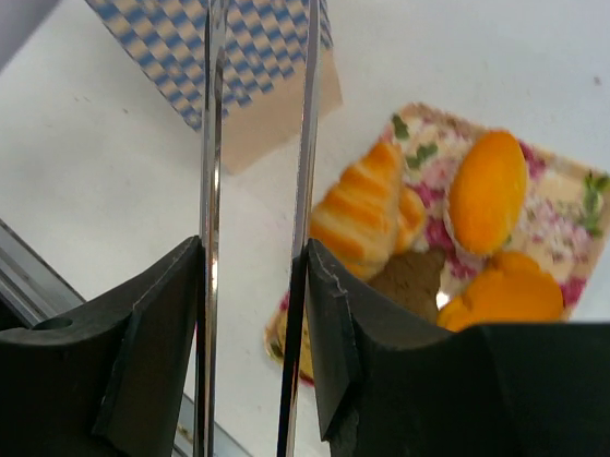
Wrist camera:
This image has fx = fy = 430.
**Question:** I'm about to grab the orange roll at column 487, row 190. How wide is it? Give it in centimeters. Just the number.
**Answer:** 5.9

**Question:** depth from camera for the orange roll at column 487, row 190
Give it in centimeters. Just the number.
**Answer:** 35.2

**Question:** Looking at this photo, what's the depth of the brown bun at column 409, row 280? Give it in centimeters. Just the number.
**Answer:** 34.7

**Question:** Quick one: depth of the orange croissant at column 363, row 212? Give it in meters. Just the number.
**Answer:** 0.334

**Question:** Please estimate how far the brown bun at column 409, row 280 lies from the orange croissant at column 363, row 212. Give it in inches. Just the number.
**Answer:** 2.8

